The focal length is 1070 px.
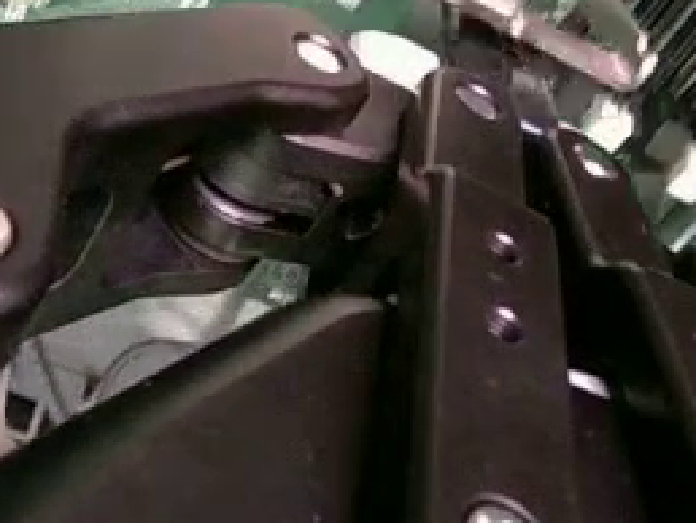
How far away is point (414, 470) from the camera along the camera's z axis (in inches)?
2.82

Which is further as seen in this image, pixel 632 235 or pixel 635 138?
pixel 635 138

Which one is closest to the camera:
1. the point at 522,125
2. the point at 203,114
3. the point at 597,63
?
the point at 203,114

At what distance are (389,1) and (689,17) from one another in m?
0.056

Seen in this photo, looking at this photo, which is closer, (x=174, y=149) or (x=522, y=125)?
(x=174, y=149)

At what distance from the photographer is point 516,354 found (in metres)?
0.086

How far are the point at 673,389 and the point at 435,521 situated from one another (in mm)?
33

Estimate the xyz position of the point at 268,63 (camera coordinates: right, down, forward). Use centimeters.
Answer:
(-0.8, -2.1, 11.0)

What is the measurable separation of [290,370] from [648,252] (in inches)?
2.04

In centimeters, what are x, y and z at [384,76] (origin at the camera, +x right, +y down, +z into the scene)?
(0.5, -2.3, 13.1)

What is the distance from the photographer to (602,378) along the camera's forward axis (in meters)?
0.104

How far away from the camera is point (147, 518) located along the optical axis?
6.7 centimetres

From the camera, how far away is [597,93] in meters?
0.192

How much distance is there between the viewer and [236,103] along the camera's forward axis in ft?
0.341

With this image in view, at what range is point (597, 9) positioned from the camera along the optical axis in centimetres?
19.1

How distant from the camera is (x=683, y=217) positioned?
0.708ft

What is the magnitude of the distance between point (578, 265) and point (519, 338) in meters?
0.027
